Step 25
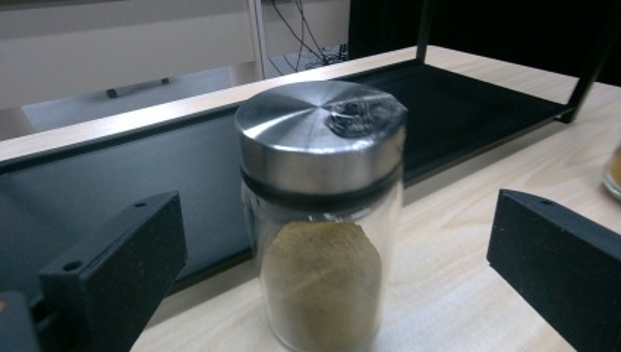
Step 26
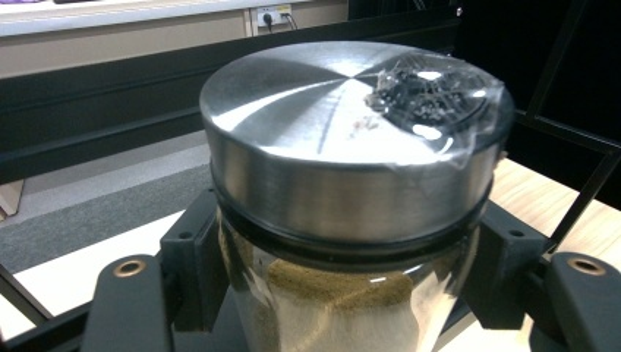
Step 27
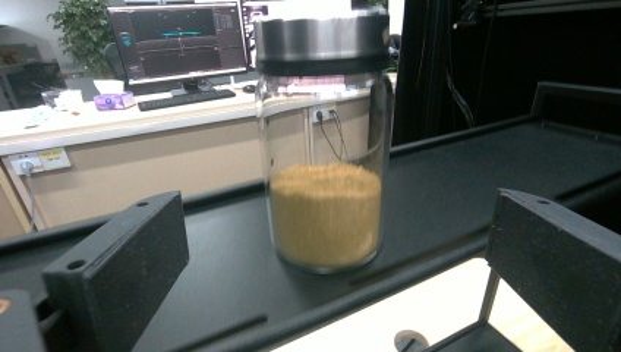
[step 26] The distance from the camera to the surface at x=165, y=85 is 0.234 m.
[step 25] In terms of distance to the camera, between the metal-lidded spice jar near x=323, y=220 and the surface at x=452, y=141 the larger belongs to the surface at x=452, y=141.
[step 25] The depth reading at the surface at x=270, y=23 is 1.534 m.
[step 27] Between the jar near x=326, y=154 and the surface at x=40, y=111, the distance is 1.739 m.
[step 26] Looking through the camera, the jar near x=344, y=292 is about 0.061 m away.
